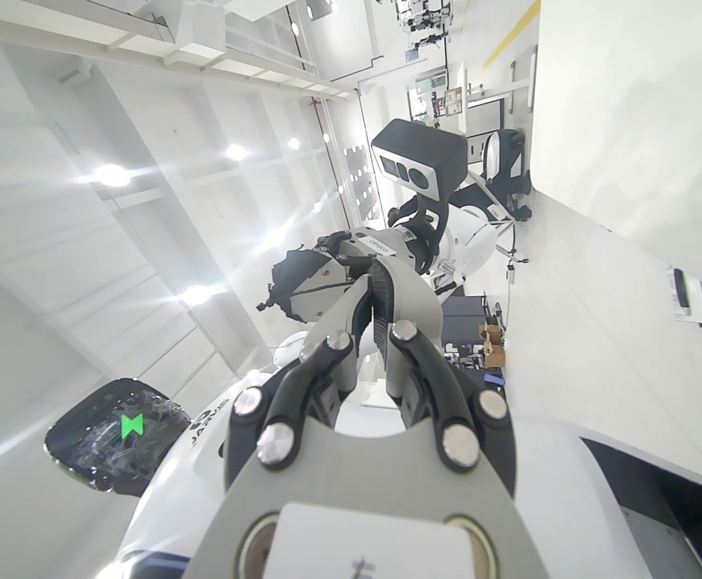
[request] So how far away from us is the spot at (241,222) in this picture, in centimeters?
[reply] about 472.5 centimeters
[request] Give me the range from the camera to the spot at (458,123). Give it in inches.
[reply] about 108.7 inches
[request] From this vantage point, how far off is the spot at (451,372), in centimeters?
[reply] about 7.5 centimeters
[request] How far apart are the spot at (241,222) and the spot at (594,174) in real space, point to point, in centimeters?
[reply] about 529.4 centimeters
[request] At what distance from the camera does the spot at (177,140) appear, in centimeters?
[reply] about 393.8 centimeters
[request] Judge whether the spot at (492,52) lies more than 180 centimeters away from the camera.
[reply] yes
